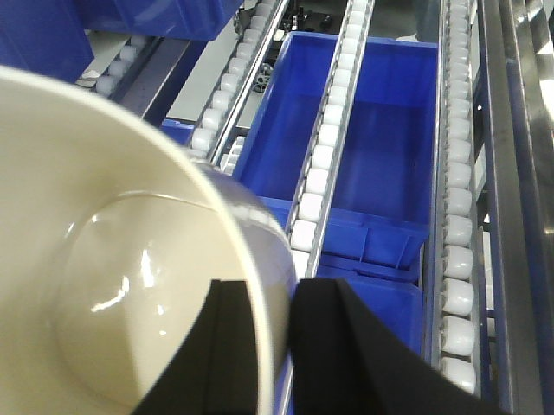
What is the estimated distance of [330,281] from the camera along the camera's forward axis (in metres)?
0.11

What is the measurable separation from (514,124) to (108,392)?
0.54 m

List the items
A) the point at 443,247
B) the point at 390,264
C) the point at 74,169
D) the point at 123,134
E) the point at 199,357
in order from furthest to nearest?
1. the point at 390,264
2. the point at 443,247
3. the point at 74,169
4. the point at 123,134
5. the point at 199,357

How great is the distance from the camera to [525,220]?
0.44 m

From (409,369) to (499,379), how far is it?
364 millimetres

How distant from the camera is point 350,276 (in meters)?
0.80

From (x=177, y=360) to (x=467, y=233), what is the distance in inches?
16.06

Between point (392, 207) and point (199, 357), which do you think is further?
point (392, 207)

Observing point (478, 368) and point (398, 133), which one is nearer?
point (478, 368)

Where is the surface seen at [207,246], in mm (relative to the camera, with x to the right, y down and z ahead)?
(-27, 21, 168)

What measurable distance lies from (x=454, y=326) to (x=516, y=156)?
0.24 metres

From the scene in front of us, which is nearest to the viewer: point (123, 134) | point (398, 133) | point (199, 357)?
point (199, 357)

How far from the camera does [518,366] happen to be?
0.36 m

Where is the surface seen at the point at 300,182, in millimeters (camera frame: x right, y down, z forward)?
(28, -13, 485)

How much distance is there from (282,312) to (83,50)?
0.59 m

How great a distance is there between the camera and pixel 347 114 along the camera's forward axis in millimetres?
559

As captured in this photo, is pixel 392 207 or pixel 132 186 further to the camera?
pixel 392 207

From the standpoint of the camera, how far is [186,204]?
170 millimetres

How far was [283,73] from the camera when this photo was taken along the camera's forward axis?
3.250 feet

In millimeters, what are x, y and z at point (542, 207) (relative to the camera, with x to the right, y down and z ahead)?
(261, 13, 424)

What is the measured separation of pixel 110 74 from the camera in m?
0.60

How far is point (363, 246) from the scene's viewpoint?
2.539 ft

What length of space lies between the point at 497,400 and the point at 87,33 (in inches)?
25.74
